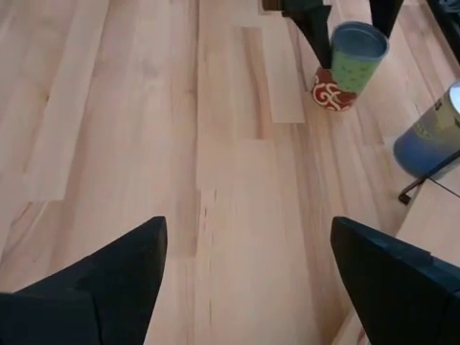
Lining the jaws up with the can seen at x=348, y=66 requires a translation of 124 mm to the right and 47 mm up.
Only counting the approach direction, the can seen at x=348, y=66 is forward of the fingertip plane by 266 mm.
